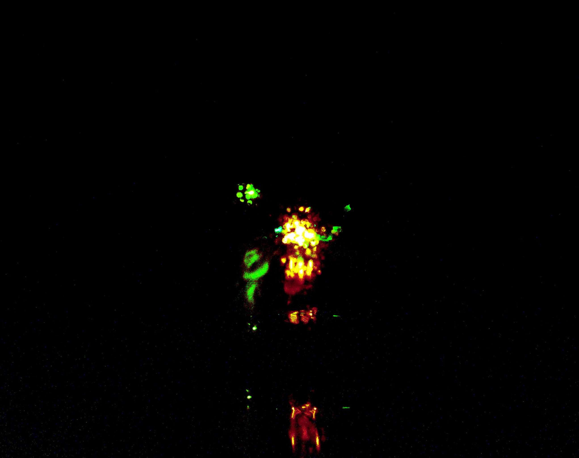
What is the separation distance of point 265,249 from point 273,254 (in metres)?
3.76

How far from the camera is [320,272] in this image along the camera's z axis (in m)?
7.54

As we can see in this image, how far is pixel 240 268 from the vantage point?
846 centimetres

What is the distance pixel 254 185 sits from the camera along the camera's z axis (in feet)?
83.6

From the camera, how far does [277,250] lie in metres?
15.3

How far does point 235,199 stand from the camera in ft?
80.3

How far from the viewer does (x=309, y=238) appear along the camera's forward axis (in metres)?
15.6

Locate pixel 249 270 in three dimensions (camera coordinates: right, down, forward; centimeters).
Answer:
(-159, 153, 782)

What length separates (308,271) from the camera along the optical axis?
7.79m

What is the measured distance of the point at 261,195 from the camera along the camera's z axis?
2940 centimetres

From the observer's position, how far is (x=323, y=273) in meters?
7.34

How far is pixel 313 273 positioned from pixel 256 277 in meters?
1.81

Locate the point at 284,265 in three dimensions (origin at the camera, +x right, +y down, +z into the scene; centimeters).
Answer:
(-35, 152, 886)

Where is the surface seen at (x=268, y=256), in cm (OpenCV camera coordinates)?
(-139, 154, 1182)
